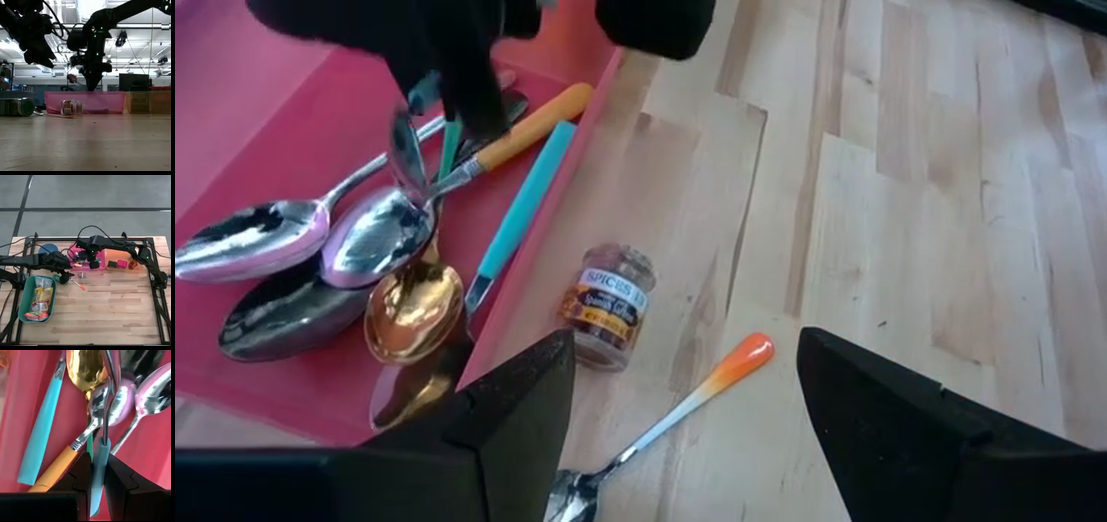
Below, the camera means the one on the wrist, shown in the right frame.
Q1. Verify: TCP axis passes within 2 centimeters of the printed label at (609,301).
Options: No | Yes
A1. No

Q2. How far does the camera sit from the printed label at (609,301)?
Options: 47 centimeters | 69 centimeters | 32 centimeters | 22 centimeters
A2. 22 centimeters

Q3. Wrist camera view: which way, up or down, to aim the gripper at the orange-tipped handle at (678,409)?
Options: up | down
A3. down

